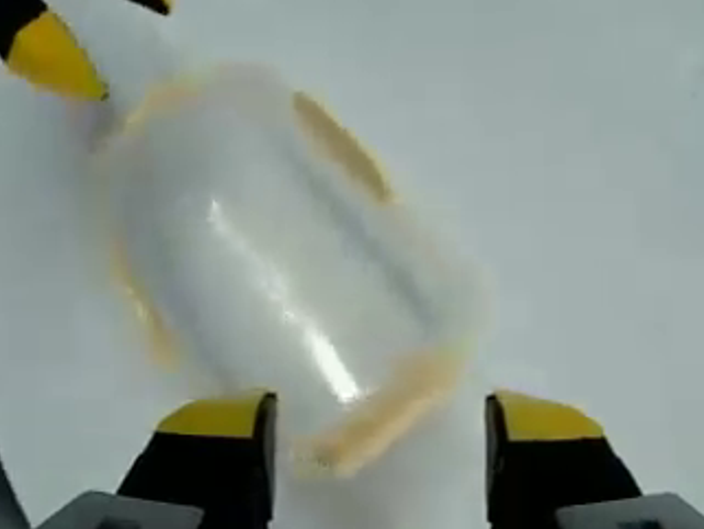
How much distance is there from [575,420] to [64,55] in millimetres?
208

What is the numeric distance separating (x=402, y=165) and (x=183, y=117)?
0.150 meters

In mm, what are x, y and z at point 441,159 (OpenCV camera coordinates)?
(53, -62, 268)

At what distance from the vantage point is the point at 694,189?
25.2cm

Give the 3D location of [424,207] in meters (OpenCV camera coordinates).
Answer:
(0.040, -0.031, 0.256)

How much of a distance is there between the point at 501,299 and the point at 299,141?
0.493ft

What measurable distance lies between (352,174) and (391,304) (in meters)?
0.080

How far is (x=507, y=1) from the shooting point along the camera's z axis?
0.321m

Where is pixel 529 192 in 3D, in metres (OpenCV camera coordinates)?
(0.104, -0.041, 0.257)

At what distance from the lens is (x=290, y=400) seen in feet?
0.727

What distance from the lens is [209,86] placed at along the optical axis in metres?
0.295

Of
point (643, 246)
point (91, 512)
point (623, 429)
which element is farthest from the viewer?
point (643, 246)

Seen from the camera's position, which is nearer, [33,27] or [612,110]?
[33,27]

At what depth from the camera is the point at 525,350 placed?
8.85 inches

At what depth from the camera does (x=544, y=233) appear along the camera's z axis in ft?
0.811

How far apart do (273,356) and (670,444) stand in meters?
0.219

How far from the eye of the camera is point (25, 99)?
1.003ft

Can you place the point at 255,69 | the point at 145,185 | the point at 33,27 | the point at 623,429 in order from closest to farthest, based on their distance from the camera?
the point at 33,27 < the point at 623,429 < the point at 145,185 < the point at 255,69

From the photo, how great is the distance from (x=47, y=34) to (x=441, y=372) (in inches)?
9.17

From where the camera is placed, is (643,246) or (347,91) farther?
(347,91)

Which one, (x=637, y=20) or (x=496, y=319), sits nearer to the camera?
(x=496, y=319)

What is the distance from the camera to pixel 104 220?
10.29 inches

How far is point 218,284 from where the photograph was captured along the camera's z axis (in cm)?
24.5
